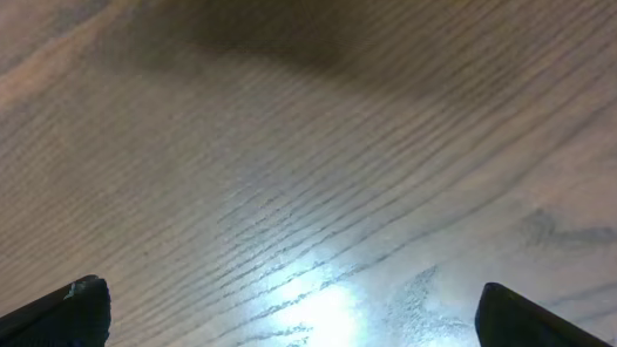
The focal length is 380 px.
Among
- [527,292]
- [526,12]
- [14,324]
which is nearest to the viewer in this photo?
[14,324]

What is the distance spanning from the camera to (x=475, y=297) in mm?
198

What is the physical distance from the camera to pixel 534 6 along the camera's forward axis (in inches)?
6.74

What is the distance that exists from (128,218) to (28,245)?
60 mm

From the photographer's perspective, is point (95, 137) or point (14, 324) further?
point (95, 137)

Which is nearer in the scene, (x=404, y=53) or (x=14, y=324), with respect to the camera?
(x=14, y=324)

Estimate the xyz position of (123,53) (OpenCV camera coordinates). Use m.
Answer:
(-0.089, -0.058, 0.178)

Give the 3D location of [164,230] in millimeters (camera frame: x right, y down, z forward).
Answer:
(-75, 30, 194)

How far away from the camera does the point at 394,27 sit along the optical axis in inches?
6.84

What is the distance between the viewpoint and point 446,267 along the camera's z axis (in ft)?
0.641

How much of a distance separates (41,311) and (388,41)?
16.2 cm

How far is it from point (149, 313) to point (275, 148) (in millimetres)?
115

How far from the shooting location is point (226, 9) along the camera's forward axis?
173 mm

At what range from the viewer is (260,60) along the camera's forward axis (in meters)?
0.177

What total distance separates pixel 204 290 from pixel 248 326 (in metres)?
0.031

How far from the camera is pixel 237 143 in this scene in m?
0.185

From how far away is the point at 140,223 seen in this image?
19.4 centimetres

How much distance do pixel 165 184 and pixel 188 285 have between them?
56 mm

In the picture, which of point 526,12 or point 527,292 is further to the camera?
point 527,292

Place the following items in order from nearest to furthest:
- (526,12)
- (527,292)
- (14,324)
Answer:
(14,324) → (526,12) → (527,292)

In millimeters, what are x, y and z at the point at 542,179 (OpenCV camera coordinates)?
(111, 3, 186)

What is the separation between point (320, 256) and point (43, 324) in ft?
0.454

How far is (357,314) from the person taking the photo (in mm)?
201
